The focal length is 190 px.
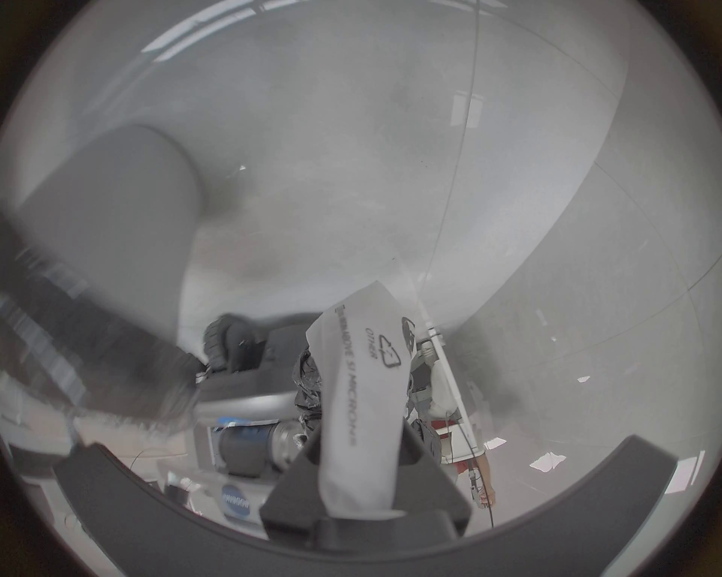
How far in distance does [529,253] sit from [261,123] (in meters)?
0.828

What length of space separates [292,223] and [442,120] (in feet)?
0.802

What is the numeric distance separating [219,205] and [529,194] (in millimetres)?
582

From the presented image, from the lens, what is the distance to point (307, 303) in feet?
1.574

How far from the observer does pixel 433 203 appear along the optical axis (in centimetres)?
30.3

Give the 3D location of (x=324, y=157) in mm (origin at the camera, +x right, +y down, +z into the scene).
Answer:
(-42, -152, 199)

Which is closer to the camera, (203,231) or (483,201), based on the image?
(203,231)

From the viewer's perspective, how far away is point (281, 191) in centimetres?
22.0

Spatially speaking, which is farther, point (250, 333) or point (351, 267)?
point (250, 333)

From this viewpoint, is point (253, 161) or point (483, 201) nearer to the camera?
point (253, 161)

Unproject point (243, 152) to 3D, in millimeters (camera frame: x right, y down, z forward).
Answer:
(-126, -147, 164)

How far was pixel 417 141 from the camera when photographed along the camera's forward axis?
0.673 feet

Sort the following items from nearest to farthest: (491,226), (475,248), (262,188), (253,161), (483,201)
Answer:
(253,161), (262,188), (483,201), (491,226), (475,248)

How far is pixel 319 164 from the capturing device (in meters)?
0.205

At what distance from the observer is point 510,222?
39.8 centimetres

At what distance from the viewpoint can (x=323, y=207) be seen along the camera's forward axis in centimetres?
26.0

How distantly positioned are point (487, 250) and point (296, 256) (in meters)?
0.496

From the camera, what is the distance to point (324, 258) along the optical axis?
35.5cm

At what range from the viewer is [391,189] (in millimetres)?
264

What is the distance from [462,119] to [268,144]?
9.37 inches

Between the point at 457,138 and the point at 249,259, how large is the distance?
0.366 metres

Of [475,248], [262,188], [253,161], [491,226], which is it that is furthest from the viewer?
[475,248]

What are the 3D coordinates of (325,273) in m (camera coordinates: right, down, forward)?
(-0.072, -0.031, 0.394)
